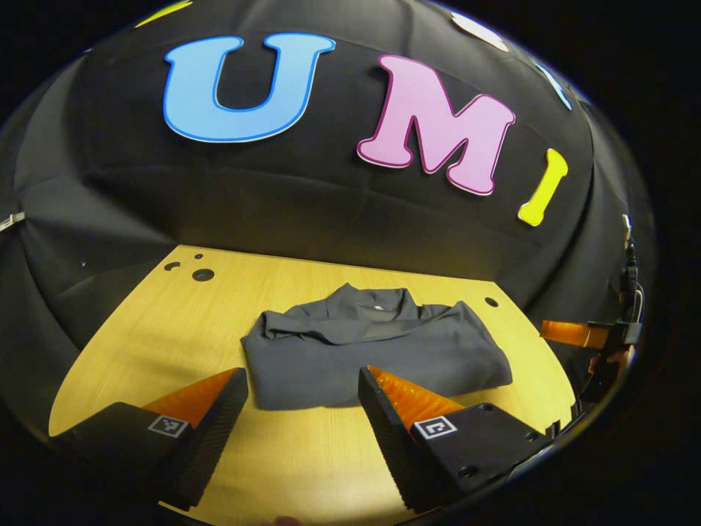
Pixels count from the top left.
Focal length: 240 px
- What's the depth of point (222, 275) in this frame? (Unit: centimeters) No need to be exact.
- 49 cm
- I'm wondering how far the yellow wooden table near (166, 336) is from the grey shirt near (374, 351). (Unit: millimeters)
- 371 mm
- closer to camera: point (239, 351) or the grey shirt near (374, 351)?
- point (239, 351)
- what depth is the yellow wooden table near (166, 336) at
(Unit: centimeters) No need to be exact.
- 29 cm
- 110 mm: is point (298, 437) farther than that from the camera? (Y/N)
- Y
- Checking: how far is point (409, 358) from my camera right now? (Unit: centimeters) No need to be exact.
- 39 cm
